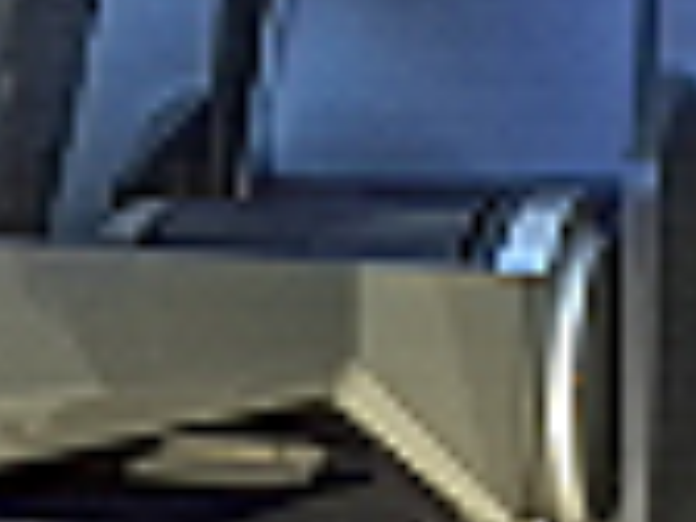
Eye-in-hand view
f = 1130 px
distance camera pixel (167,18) Roughly 49.2 cm.
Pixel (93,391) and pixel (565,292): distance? About 21.1 cm apart.
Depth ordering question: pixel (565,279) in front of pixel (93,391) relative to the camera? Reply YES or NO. NO
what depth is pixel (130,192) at About 47.8 cm.
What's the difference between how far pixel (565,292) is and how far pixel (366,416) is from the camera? Around 9.9 cm, I think.
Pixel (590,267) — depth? Pixel (590,267) sits about 36.8 cm away.
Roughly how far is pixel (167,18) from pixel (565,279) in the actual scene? Roughly 22.3 cm in a straight line.
